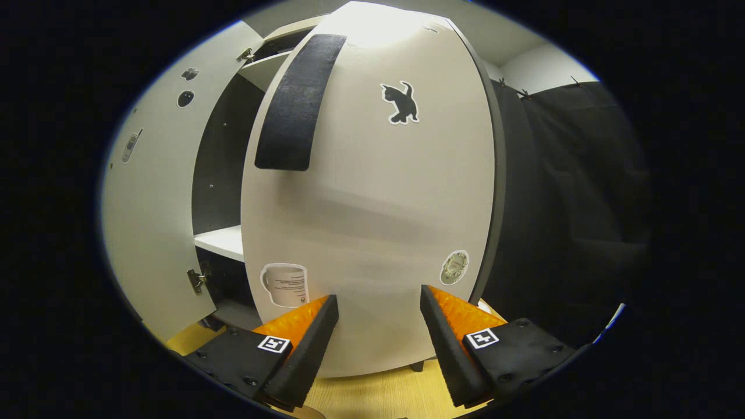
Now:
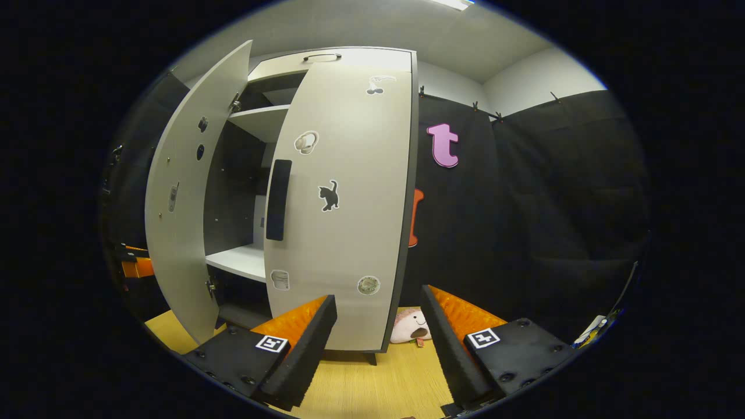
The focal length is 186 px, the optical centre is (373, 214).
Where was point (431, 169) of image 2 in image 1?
hidden
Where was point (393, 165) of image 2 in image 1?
[475, 91]
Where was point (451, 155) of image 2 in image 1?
hidden
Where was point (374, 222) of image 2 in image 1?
[467, 159]
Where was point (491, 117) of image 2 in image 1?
[519, 94]
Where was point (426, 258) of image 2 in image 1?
hidden
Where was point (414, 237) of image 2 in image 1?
hidden
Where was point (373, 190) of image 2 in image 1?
[460, 113]
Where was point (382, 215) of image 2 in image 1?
[476, 149]
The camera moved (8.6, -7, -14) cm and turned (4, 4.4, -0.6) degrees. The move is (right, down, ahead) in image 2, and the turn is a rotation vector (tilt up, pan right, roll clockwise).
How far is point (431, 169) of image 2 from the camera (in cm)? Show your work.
In image 1: hidden, so can't triangulate
Depth by eye ~ 88.6 cm
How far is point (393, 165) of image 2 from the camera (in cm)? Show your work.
In image 1: (475, 91)
Lens distortion: too large to triangulate
Depth by eye ~ 32.7 cm
